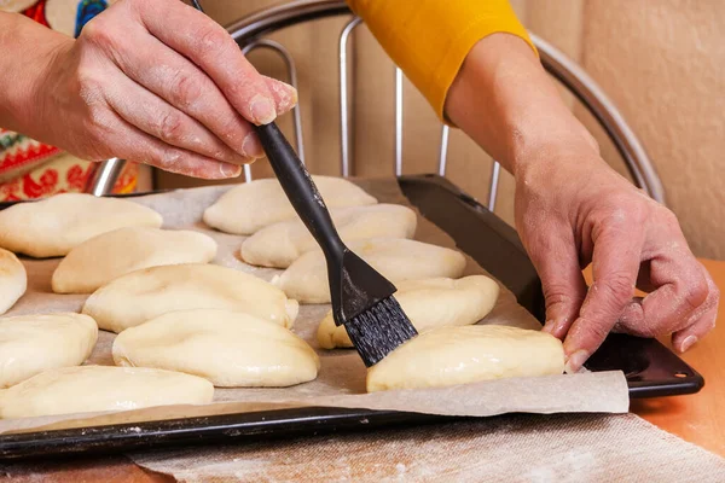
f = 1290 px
<question>What's the physical length of the raw dough pastry at x=186, y=295, in inches? Return JSON.</question>
<answer>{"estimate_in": 4.7}</answer>
<question>What's the camera depth reading for the black pastry brush at x=343, y=265, in inches? Return JSON.</question>
<answer>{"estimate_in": 25.4}</answer>
